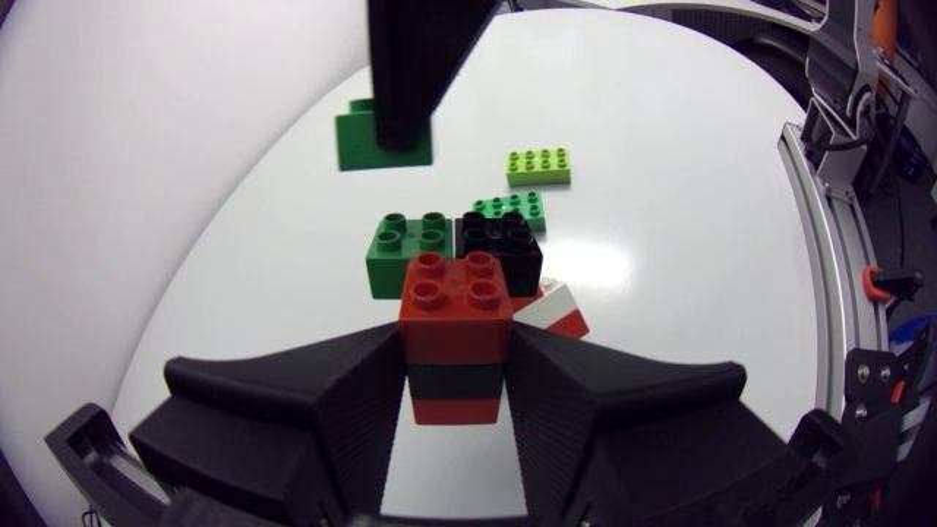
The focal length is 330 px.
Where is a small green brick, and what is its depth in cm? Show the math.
Pixel: (538, 167)
Opposite edges: (506, 169), (569, 165)
Size in the image = sqrt((569 - 506)**2 + (169 - 165)**2) = 63 px
True size ~ 6.1 cm
Distance from the camera = focal length * true size / size in the image = 330 * 6.1 / 63 = 32.0 cm
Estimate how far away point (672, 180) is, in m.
0.272
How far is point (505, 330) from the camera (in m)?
0.096
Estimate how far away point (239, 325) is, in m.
0.330
